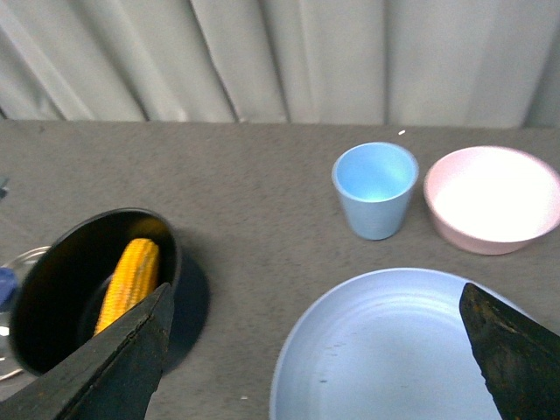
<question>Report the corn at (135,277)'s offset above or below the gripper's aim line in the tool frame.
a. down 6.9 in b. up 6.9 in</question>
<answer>a</answer>
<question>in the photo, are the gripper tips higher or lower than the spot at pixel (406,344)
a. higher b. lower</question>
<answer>a</answer>
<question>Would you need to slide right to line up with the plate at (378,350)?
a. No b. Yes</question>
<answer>b</answer>
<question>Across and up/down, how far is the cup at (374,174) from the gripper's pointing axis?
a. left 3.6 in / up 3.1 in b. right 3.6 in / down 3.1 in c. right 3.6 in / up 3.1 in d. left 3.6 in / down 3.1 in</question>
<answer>b</answer>
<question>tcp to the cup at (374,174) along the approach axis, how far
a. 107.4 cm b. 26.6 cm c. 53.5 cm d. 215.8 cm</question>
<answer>b</answer>
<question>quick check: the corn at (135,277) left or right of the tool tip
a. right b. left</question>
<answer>b</answer>
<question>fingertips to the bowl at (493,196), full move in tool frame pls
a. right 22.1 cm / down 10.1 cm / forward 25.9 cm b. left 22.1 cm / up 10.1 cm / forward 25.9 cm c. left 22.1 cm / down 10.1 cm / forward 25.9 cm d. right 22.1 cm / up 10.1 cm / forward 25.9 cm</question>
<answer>a</answer>
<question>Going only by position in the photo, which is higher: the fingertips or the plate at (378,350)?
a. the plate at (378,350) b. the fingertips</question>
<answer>b</answer>
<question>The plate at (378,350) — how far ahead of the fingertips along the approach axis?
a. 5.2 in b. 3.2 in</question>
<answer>a</answer>
